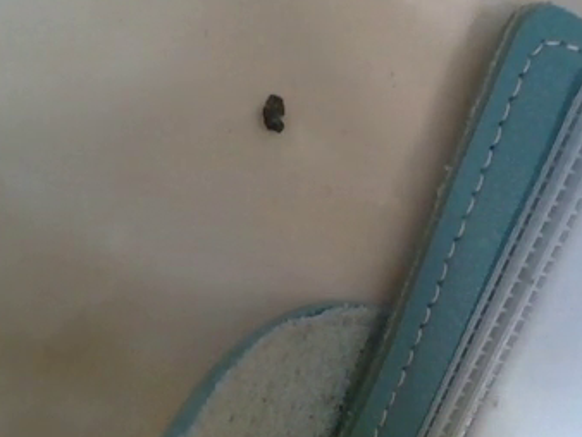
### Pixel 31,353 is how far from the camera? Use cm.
The camera is separated from pixel 31,353 by 7.9 centimetres.

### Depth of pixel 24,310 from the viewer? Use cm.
Pixel 24,310 has a depth from the camera of 7.8 centimetres.

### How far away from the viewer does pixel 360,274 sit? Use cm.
From the viewpoint of this photo, pixel 360,274 is 8.5 centimetres away.

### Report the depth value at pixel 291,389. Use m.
Pixel 291,389 is at a depth of 0.081 metres.

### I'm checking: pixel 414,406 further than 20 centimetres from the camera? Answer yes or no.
No.

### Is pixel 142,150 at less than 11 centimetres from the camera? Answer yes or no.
Yes.

